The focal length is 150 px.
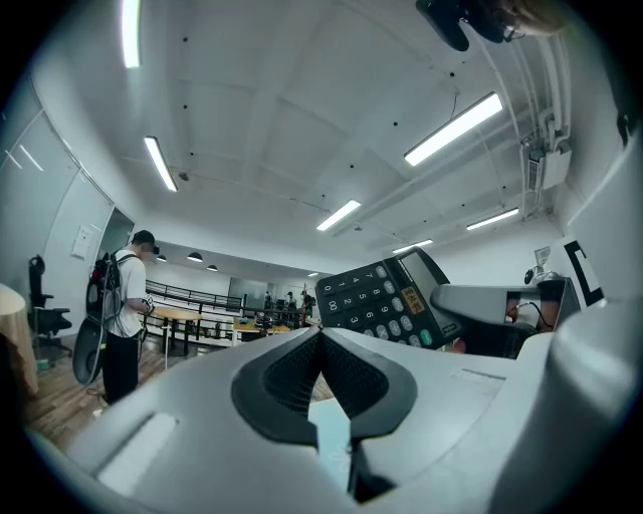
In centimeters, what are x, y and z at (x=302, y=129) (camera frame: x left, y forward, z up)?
(24.6, 190.3, 189.4)

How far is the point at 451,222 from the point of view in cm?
323.0

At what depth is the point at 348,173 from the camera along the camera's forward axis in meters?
2.656

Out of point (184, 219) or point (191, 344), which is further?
point (184, 219)

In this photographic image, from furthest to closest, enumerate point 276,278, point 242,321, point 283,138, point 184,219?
point 276,278, point 184,219, point 242,321, point 283,138

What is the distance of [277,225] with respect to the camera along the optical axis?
4075mm

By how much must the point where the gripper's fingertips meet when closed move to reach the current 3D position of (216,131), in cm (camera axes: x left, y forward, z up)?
(169.3, 167.5, 207.7)

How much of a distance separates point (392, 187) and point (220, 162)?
11.465 ft

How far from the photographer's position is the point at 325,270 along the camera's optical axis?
448.6cm

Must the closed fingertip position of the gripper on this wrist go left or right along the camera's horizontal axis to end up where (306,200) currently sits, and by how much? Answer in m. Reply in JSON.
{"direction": "left", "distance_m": 0.306}

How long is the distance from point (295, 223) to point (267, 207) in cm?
93.8

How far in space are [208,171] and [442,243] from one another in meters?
6.639

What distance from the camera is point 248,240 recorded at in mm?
3621

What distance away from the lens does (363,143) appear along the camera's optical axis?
202.5 cm

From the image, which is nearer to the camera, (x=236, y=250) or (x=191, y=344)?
(x=191, y=344)

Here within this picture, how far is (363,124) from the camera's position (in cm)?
174.1

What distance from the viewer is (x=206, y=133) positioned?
1.776 metres

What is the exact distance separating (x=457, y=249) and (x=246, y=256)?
19.991 feet

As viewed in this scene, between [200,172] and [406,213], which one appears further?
[406,213]

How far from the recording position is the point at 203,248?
304.2 cm

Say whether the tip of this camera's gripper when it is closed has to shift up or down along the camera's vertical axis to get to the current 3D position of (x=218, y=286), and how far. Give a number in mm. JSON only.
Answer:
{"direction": "down", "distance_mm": 1524}

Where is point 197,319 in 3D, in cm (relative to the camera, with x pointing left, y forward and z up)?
(215.2, 212.9, -116.9)

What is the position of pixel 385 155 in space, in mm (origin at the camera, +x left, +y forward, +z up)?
(-1103, 2152, 1655)

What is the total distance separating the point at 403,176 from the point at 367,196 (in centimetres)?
89.9

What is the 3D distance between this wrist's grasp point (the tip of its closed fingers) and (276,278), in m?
7.098

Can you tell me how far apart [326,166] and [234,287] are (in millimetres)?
6720

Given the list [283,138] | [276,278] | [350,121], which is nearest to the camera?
[350,121]
